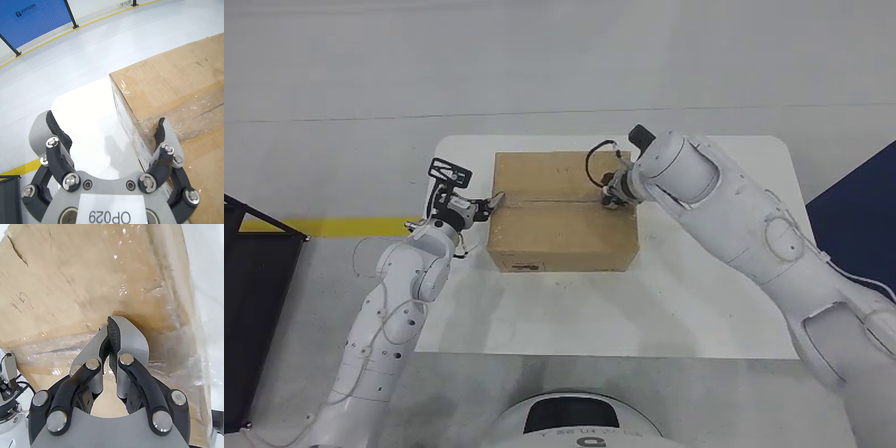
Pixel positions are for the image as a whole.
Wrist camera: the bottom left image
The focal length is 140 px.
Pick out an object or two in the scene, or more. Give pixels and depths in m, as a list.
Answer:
- box (70, 268): 0.112 m

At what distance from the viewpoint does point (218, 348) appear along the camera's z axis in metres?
0.227

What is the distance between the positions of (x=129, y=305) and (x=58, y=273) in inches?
2.73

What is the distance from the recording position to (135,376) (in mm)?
79

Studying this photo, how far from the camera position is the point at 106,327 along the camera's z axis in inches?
4.75

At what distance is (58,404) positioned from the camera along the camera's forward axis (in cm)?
6.7

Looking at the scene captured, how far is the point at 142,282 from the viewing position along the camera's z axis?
92 mm

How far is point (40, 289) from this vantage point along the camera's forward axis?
0.142m

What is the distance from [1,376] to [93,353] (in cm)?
25.8

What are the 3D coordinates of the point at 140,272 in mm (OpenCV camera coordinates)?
(18, -42, 89)

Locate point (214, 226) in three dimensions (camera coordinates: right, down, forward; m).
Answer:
(0.118, -0.126, 0.137)

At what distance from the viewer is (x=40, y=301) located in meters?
0.153

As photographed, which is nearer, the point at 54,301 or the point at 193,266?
the point at 54,301

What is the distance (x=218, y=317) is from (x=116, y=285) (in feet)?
0.597

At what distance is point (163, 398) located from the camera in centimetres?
6.9

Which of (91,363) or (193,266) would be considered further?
(193,266)

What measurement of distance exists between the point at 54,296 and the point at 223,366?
0.952 ft

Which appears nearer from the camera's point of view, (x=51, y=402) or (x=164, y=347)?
(x=51, y=402)
